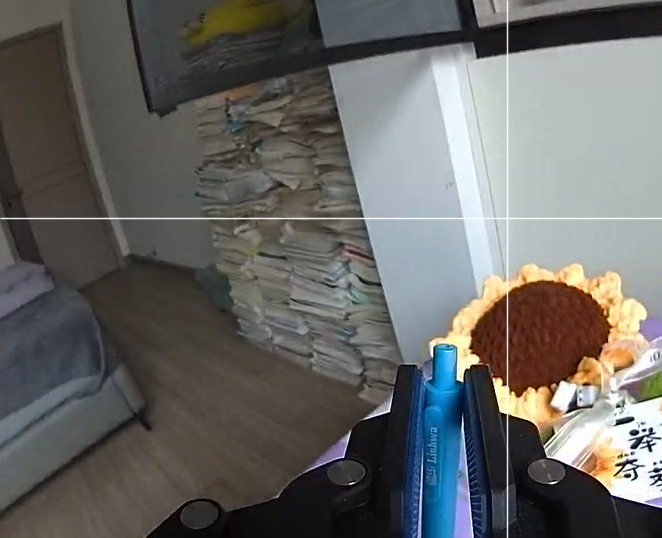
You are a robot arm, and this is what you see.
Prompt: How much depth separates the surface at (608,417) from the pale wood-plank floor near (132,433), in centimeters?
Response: 116.7

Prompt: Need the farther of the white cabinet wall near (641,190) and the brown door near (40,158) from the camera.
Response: brown door

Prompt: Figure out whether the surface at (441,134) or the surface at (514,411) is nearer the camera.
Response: surface at (514,411)

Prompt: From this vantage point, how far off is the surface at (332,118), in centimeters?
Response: 98.9

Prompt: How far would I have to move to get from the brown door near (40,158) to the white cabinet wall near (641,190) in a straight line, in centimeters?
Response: 389.6

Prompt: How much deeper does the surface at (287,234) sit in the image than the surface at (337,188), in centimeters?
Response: 25.8

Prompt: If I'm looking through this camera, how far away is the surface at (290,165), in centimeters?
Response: 117.8

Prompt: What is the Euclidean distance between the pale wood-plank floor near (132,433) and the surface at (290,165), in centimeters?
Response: 101.6

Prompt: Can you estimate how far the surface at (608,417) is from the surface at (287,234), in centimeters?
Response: 110.1

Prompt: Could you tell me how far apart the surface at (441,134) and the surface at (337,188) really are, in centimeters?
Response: 39.0

